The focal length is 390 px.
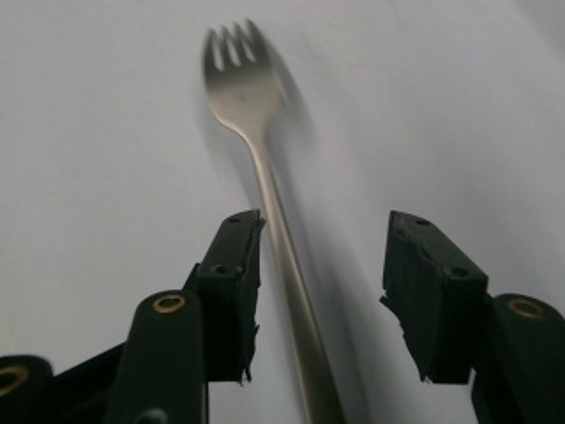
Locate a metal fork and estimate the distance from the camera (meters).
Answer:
[242, 80], 0.143 meters

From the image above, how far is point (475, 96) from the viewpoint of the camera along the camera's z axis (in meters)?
0.139

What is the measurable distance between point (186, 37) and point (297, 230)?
3.73 inches

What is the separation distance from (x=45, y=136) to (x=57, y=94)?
0.019m

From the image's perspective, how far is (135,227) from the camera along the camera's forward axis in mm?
141

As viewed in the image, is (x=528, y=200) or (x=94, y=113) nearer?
(x=528, y=200)

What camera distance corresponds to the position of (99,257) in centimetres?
13.9

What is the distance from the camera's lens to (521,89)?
13.8 centimetres

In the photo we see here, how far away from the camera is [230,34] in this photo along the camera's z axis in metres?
0.153

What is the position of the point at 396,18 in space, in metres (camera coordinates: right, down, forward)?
(0.045, -0.077, 0.151)

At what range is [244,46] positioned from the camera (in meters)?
0.147

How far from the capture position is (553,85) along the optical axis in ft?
0.450

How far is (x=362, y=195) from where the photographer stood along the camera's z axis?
0.441 ft

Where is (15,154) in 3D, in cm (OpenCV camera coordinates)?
(-10.8, -2.3, 15.5)

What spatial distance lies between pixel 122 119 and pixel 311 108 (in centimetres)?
7.5

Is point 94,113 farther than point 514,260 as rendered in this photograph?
Yes

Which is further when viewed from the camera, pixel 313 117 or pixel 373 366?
pixel 313 117

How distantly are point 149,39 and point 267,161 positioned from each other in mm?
79
